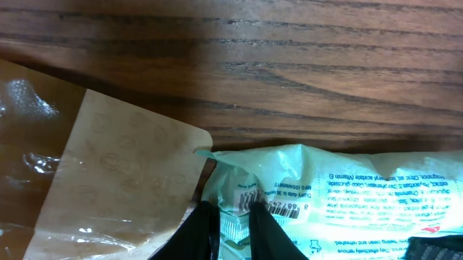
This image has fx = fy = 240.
### To reach the green packet, how far do I go left or right, up or down, forward or back?
Travel 1.9 in right, 0.3 in up and 0.0 in back.

